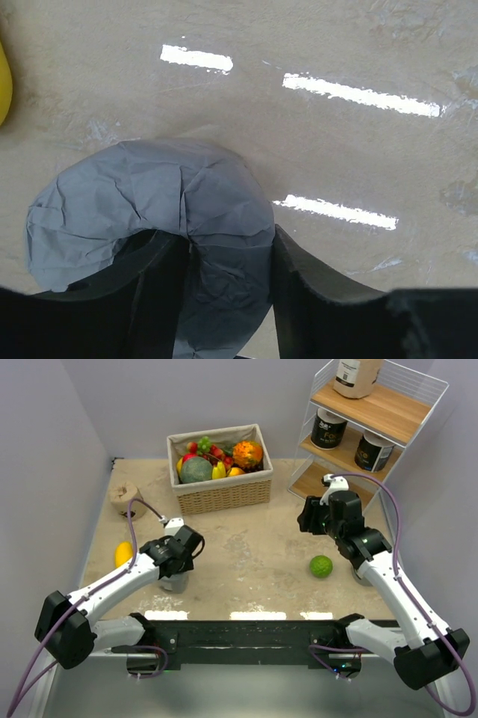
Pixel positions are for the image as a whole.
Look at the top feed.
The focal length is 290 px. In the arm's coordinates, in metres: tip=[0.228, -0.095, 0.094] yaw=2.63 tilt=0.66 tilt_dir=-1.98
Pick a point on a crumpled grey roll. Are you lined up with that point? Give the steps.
Crumpled grey roll: at (135, 202)
Where the gripper would land if lowered vertically: (227, 229)
Offset right in the image ≈ -0.034 m
Offset up in the image ≈ 0.021 m
Image right, in the arm's axes = (cos(yaw), sin(yaw)) = (cos(2.63), sin(2.63)) = (-0.872, 0.490)
Image up, in the arm's axes = (-sin(yaw), cos(yaw)) = (-0.490, -0.872)
Move = offset right × image right + offset up × image up = -0.034 × (-0.872, 0.490) + 0.021 × (-0.490, -0.872) = (0.019, -0.035) m
Target = tip + move = (0.228, -0.095) + (0.019, -0.035) = (0.247, -0.130) m
Distance to move = √(0.019² + (-0.035)²) = 0.040 m
Lined up (within 0.02 m)? 0.040 ≥ 0.02, so no
